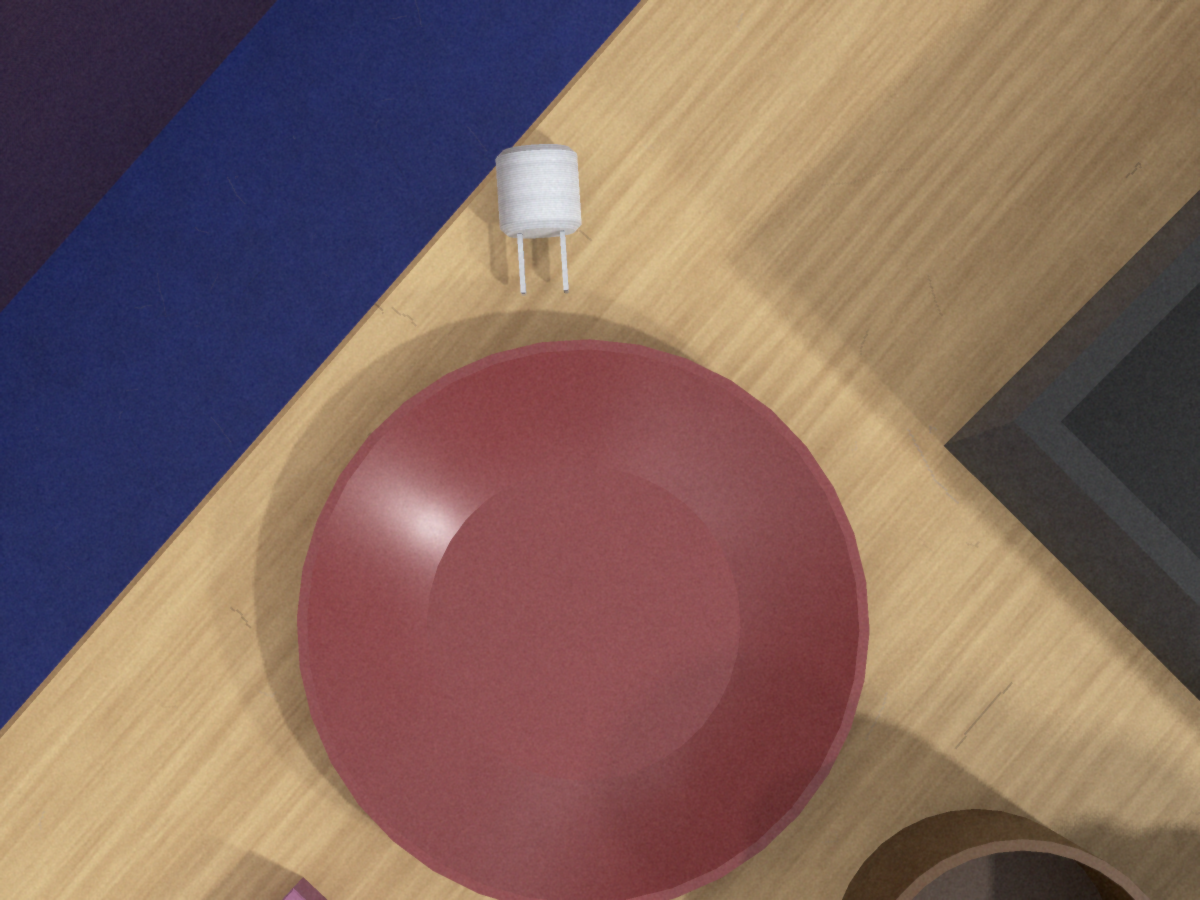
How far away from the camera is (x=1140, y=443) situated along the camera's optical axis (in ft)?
2.307

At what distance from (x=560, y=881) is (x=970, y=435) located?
175 mm

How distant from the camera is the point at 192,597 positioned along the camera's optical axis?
704 millimetres

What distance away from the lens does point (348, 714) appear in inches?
26.86

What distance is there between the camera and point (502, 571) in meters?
0.700

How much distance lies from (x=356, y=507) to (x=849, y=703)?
0.507 ft

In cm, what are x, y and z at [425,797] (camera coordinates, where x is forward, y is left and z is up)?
(68.4, 5.1, -10.2)

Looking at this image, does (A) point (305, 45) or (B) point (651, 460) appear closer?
(B) point (651, 460)

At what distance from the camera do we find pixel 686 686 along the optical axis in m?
0.699

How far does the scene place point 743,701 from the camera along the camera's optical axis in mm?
695

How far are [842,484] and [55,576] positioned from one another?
3.160 ft

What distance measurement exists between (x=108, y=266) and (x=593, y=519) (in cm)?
94.1

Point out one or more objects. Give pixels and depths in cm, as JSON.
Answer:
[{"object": "plug", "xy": [538, 197], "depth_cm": 68.5}]

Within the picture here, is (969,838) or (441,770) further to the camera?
(441,770)

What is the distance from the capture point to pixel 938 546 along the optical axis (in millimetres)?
705

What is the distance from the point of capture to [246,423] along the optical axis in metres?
1.566

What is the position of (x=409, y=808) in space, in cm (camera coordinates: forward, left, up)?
(68.1, 5.5, -10.4)

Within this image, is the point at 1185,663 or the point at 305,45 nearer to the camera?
the point at 1185,663
